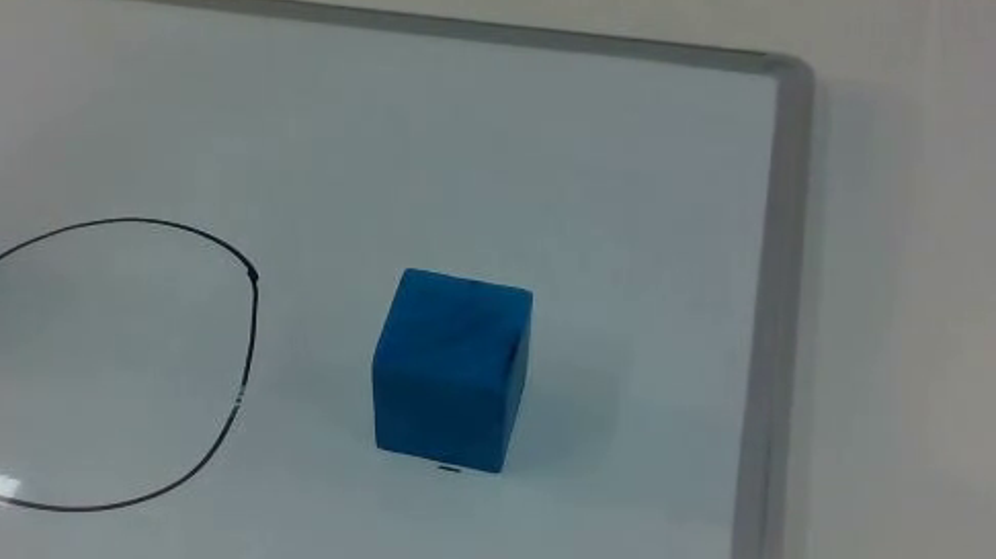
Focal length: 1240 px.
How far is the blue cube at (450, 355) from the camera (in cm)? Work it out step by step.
Actual size ≈ 6.7 cm
Edges: (432, 460), (465, 278)
Size in the image = √((465 − 432)² + (460 − 278)²) = 185 px
Depth = focal length × actual size / size in the image = 1240 × 6.7 / 185 = 44.9 cm
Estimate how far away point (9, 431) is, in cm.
47.9
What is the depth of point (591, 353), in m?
0.491
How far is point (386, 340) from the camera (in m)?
0.430
